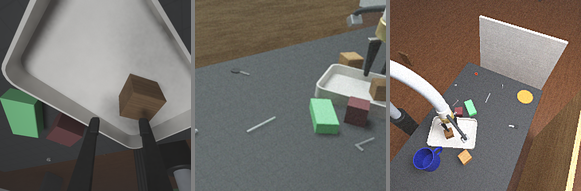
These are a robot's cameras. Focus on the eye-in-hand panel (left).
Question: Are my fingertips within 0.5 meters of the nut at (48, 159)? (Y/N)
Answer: Y.

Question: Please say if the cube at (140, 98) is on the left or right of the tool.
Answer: Relative to the gripper, the cube at (140, 98) is on the right.

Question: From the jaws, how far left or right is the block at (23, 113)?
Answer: The left-right offset of the block at (23, 113) with respect to the end effector is 13.8 centimeters left.

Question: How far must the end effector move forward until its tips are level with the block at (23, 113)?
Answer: Along the tool axis, the block at (23, 113) sits beyond the tool tip by 3.0 centimeters.

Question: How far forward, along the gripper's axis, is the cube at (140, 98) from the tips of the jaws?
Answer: To be level with the cube at (140, 98), the gripper must still advance 2.1 centimeters.

